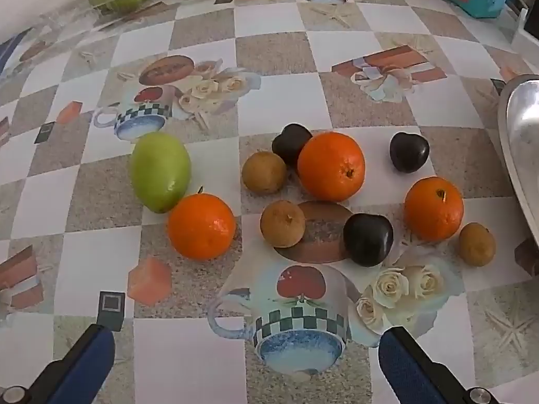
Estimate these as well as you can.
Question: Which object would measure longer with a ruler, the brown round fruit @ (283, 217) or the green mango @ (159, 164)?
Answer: The green mango.

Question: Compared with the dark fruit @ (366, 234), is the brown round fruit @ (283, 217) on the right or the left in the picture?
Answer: Left.

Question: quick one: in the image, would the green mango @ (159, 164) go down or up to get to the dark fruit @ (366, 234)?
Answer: Down.

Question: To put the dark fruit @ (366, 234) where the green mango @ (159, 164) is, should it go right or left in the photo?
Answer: Left.

